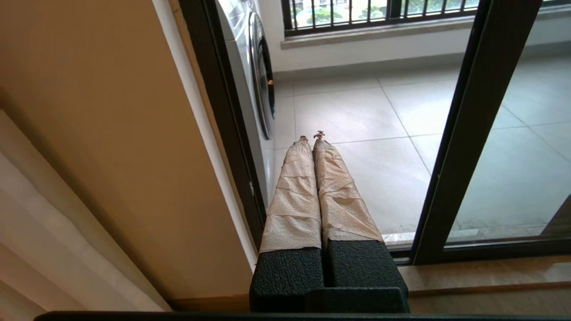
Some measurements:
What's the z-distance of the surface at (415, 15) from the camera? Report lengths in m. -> 1.96 meters
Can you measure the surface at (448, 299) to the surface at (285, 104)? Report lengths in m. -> 1.43 meters
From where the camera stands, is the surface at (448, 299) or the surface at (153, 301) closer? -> The surface at (153, 301)
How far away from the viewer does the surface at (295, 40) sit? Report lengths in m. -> 1.99 meters
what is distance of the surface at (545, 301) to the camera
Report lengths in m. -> 0.85 meters
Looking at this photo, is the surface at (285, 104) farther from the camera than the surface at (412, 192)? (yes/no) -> Yes
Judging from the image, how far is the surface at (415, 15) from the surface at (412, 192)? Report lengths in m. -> 1.37 meters
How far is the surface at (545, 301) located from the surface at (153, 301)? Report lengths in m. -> 1.12 meters
